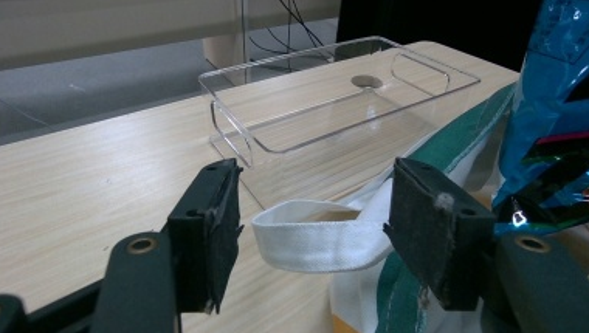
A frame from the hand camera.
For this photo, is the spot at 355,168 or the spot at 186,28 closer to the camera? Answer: spot at 355,168
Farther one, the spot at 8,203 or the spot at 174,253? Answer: spot at 8,203
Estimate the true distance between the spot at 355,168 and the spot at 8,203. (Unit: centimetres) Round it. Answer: 32
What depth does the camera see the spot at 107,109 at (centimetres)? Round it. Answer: 160
